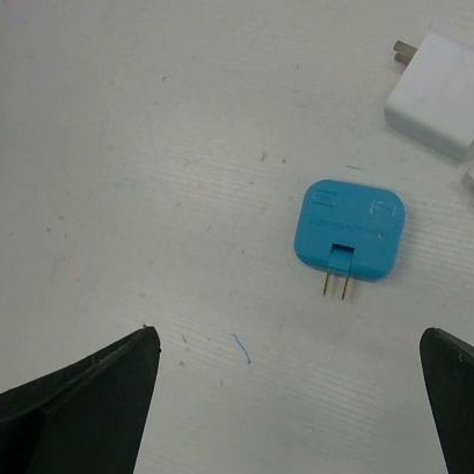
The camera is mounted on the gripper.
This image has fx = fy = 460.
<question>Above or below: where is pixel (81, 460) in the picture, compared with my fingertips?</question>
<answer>Below.</answer>
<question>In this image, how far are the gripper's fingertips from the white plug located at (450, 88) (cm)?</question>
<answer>Approx. 19.2 centimeters.</answer>
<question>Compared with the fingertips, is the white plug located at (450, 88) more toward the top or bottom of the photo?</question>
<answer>Top.</answer>
